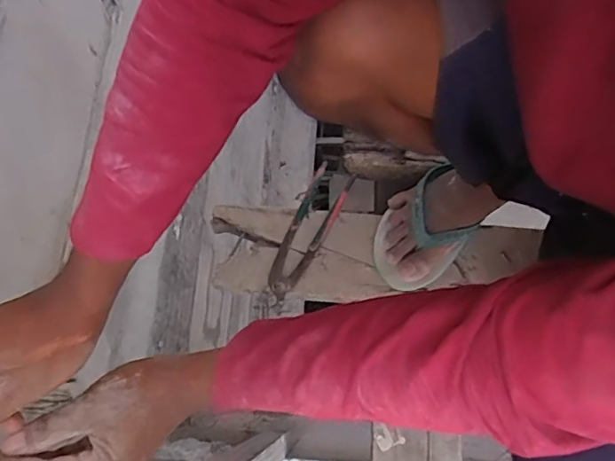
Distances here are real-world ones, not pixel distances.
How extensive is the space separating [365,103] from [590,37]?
0.552 ft

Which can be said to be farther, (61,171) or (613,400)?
(61,171)

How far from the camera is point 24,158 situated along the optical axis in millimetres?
525

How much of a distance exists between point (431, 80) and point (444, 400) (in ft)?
0.723

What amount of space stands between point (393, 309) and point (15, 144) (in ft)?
1.234

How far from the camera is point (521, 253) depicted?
75.4 centimetres

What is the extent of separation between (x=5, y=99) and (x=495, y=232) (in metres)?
0.598

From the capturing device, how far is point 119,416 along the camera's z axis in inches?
16.02

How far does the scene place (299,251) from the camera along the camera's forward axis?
29.38 inches

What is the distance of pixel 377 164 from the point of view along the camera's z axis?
31.16 inches

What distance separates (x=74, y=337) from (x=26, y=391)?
49mm

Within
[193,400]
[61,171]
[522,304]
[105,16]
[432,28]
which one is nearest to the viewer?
[522,304]

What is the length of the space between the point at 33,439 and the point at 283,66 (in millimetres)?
322

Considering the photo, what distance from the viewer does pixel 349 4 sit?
350 mm

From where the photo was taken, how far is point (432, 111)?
410mm

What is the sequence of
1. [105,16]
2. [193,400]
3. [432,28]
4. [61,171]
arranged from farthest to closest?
[105,16]
[61,171]
[193,400]
[432,28]

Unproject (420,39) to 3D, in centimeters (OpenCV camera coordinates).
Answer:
(7.6, -12.9, 37.3)

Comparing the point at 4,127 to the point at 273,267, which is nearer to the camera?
the point at 4,127

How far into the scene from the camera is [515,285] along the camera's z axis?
1.133 ft

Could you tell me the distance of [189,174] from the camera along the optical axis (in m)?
0.397

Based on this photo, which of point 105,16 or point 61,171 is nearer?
point 61,171

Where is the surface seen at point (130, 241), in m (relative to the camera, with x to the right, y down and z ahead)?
(-0.123, 0.008, 0.382)

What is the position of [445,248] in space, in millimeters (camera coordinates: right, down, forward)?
(178, 23, 708)
